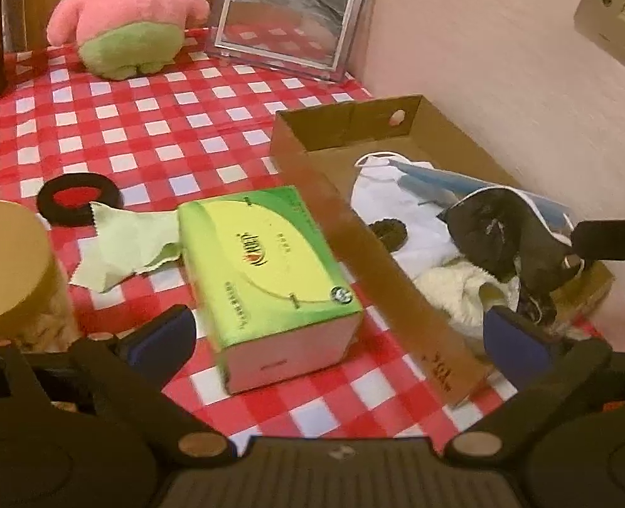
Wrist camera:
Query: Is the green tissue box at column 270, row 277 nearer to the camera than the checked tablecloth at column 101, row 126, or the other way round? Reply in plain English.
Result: I'd say the green tissue box.
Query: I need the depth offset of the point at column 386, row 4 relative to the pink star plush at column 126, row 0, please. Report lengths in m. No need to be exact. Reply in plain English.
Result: The point at column 386, row 4 is 0.10m farther back.
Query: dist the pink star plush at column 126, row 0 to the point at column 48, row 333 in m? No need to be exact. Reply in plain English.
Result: Around 0.45m, point to point.
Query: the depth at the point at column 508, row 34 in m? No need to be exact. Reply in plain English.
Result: 0.44m or so.
